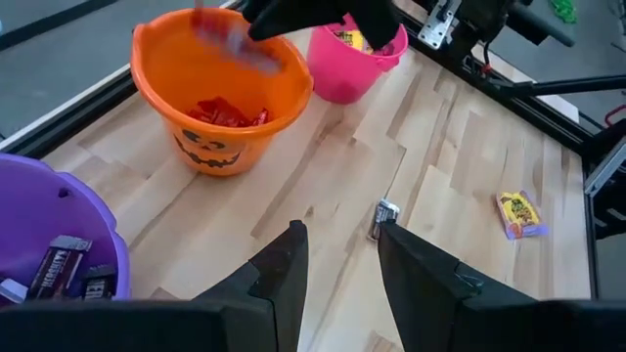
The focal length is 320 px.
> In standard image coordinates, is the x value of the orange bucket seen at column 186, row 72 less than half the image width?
yes
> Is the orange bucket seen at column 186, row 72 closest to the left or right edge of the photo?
left
